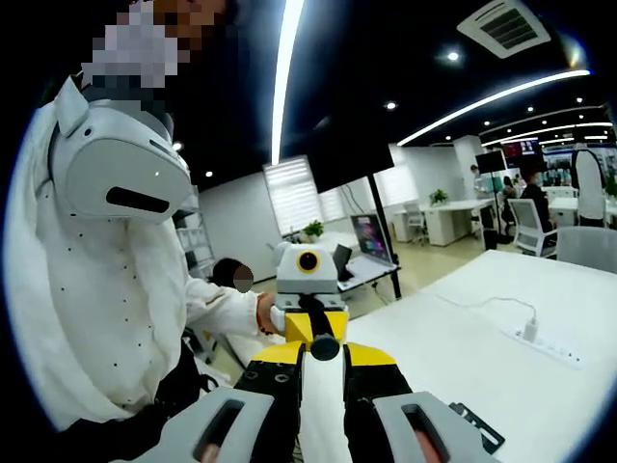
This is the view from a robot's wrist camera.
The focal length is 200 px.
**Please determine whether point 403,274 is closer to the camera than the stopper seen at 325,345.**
No.

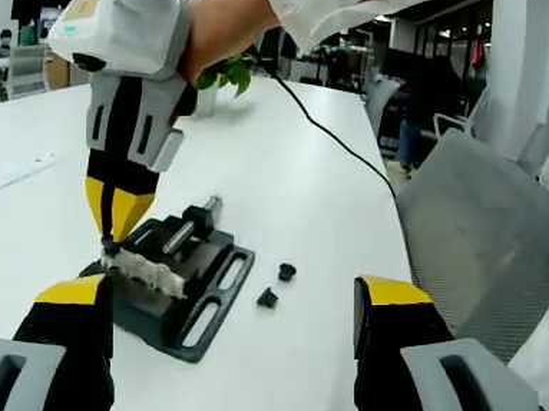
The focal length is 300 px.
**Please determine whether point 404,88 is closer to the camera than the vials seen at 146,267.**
No.

